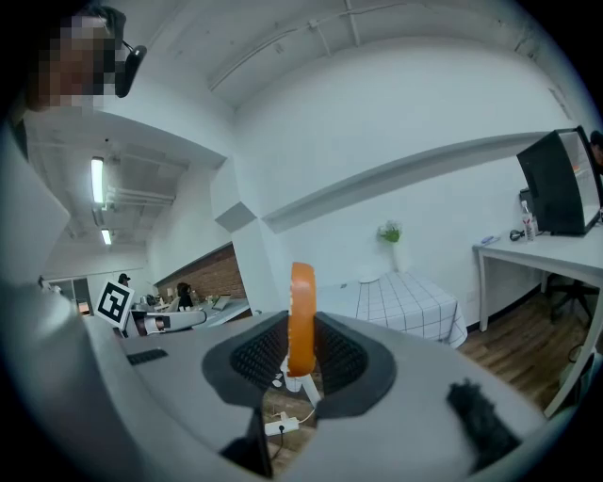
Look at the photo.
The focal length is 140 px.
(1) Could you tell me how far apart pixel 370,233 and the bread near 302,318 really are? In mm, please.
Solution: 1034 mm
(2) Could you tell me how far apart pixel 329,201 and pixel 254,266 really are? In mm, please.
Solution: 847 mm
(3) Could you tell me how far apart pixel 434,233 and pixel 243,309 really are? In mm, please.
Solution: 1749 mm
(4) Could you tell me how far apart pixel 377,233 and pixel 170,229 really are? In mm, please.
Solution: 3567 mm
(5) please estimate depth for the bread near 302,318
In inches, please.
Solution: 4.0 in
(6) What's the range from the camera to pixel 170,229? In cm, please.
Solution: 232.0 cm
